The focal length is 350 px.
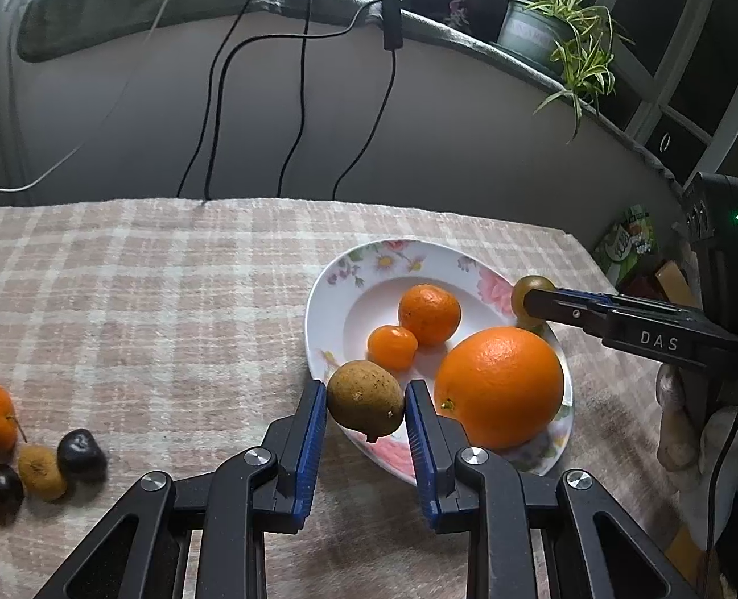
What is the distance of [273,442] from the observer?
0.277ft

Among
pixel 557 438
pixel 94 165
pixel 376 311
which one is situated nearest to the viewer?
pixel 557 438

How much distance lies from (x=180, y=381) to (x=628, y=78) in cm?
202.7

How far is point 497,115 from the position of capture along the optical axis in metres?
0.433

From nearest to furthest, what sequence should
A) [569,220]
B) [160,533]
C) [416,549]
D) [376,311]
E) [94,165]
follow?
[160,533] < [416,549] < [376,311] < [94,165] < [569,220]

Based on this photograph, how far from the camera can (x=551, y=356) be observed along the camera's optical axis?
0.534ft

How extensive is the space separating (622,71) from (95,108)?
1941mm

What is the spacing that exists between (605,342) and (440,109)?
379 mm

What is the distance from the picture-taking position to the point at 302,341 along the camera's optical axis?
0.679 ft

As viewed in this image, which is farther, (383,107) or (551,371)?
(383,107)

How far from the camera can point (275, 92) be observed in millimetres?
340

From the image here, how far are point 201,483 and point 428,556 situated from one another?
128 millimetres

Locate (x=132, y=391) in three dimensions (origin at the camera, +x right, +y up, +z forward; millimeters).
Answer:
(-124, -48, 149)

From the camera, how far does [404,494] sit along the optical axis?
0.159 m

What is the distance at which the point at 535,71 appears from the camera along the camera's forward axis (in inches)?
15.45

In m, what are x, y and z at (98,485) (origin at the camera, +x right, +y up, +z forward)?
(-0.127, -0.088, 0.110)

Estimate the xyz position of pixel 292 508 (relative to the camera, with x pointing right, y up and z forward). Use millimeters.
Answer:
(-16, -44, 64)

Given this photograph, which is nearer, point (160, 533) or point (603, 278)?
point (160, 533)

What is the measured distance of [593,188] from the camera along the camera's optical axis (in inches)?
23.67

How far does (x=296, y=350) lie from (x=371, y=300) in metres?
0.058

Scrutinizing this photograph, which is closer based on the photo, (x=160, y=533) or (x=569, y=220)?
(x=160, y=533)

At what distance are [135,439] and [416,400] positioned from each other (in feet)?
0.453

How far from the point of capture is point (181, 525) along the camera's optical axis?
59 millimetres
